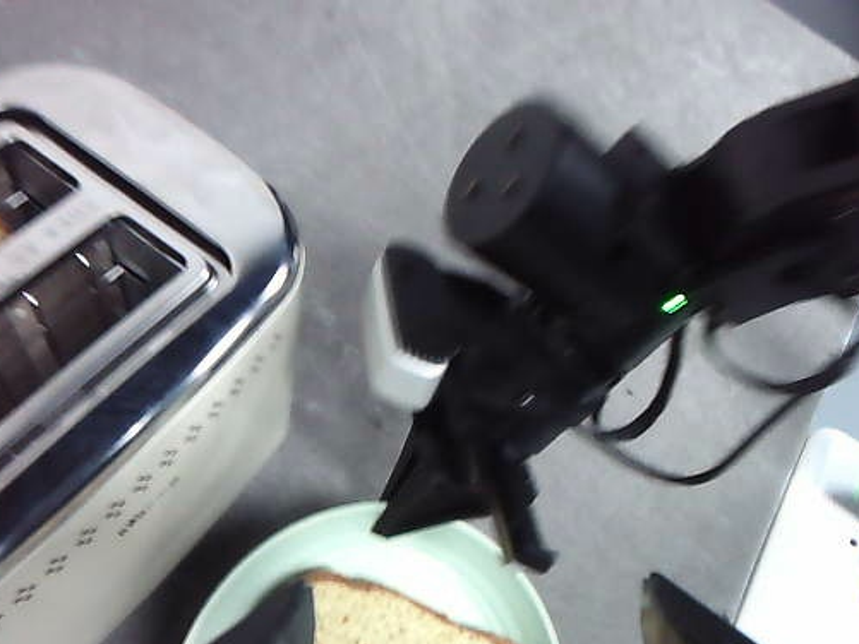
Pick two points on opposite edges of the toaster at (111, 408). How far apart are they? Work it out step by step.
Physical size ~ 25.3 cm
Opposite edges: (111, 77), (111, 631)
Apparent size = 631 - 77 = 554 px
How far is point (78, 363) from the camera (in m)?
0.28
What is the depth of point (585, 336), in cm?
29.3
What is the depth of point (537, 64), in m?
0.69
